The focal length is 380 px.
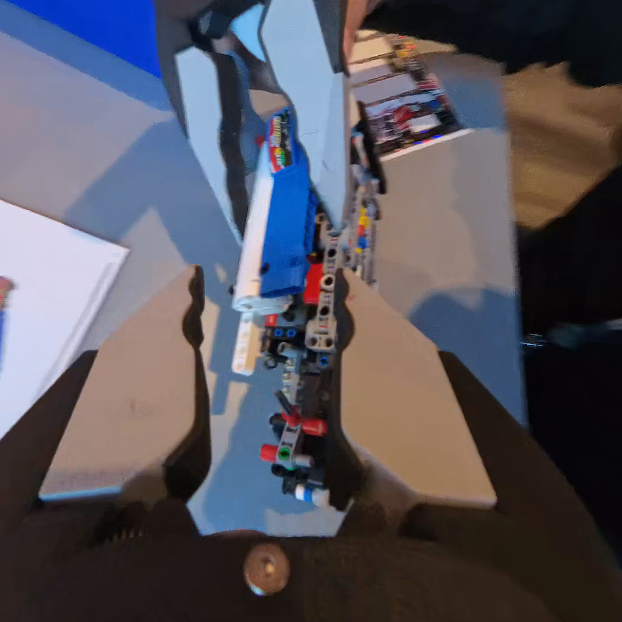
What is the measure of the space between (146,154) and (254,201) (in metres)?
0.15

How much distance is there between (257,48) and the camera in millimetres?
187

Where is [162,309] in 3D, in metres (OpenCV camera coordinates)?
(-0.043, -0.001, 0.102)

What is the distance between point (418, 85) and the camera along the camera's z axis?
0.40 m

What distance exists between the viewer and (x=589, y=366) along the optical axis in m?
0.34

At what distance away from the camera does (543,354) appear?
0.39 m

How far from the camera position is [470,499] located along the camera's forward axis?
0.07 m

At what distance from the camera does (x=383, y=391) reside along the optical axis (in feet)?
0.28

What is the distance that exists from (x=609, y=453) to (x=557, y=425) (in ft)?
0.16

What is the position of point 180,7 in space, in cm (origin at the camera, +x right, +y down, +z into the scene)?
(-6.3, -14.3, 16.8)

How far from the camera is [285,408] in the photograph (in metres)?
0.18

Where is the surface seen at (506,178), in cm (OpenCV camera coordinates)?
(19.0, -13.5, 40.1)

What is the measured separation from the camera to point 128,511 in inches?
2.40

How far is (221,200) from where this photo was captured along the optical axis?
196 millimetres
